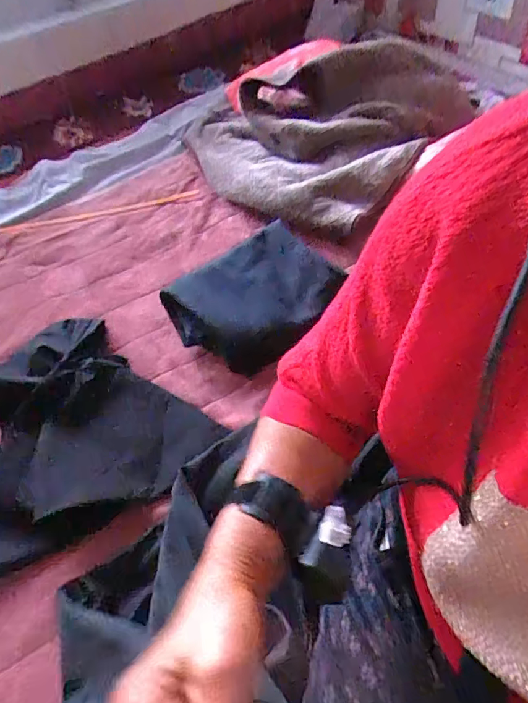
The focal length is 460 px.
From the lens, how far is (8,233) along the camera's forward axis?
3.549ft

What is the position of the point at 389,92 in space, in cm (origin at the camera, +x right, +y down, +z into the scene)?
(28.2, -58.4, 103.2)

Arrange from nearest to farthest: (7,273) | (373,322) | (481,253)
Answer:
(481,253)
(373,322)
(7,273)

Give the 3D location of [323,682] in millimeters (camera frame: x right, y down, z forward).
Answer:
(55, 303, 420)

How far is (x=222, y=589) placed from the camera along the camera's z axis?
10.14 inches

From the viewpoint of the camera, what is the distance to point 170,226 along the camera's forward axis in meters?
1.04

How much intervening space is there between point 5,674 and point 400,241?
0.65 metres

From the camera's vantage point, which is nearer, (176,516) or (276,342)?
(176,516)

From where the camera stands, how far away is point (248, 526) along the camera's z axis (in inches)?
11.65

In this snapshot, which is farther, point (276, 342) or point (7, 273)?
point (7, 273)

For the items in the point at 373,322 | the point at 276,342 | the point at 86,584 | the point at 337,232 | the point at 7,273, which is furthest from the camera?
the point at 7,273

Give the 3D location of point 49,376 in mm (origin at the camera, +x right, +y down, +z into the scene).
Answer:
(-355, 41, 757)

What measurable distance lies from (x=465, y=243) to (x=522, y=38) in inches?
50.73

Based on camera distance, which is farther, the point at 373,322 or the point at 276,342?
the point at 276,342

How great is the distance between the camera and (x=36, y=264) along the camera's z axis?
1018mm

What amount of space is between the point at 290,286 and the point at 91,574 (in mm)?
549

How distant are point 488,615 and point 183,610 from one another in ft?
0.63

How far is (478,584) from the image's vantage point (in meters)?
0.29

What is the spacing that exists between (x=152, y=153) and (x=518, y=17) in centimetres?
97.0

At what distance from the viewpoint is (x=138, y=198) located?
3.665 feet

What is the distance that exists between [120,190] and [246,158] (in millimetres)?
327

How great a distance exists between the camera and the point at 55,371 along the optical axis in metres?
0.76

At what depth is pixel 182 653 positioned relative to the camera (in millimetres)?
230
